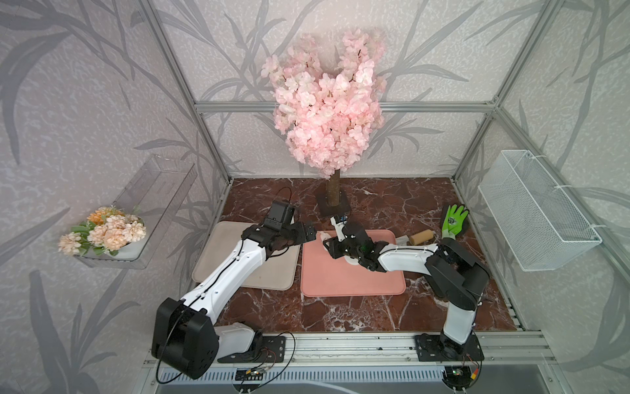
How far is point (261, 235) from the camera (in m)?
0.57
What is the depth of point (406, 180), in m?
1.22
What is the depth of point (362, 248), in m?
0.72
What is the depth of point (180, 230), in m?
0.92
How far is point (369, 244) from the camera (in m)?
0.74
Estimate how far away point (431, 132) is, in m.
1.07
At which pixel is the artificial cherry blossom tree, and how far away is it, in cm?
(329, 135), 67.9 cm
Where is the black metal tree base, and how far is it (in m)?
(343, 207), 1.110 m
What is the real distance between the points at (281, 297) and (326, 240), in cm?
25.5
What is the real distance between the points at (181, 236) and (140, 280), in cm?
21.4
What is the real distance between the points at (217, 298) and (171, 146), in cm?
66.3
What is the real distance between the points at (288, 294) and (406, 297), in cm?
41.9
